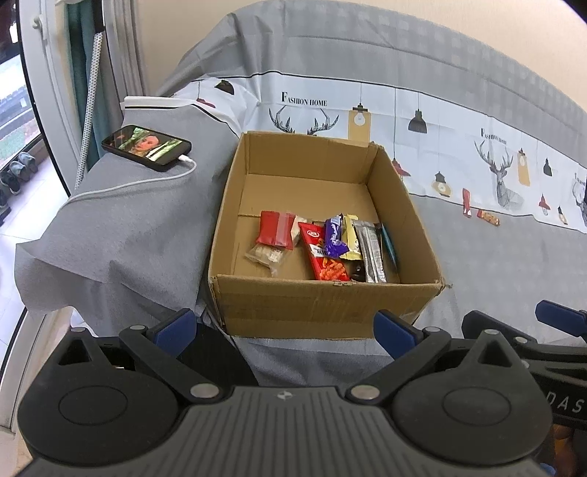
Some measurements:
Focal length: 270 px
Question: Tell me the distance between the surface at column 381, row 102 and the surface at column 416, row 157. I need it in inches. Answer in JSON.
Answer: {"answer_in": 7.0}

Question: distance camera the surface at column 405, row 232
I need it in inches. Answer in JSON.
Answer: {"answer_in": 16.0}

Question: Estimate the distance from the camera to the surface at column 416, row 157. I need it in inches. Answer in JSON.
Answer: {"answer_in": 25.8}

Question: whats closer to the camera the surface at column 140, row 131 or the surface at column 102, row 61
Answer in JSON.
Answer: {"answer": "surface at column 140, row 131"}

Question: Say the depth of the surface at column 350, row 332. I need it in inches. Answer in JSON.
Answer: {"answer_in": 14.3}

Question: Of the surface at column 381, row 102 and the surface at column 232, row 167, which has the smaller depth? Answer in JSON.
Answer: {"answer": "surface at column 232, row 167"}

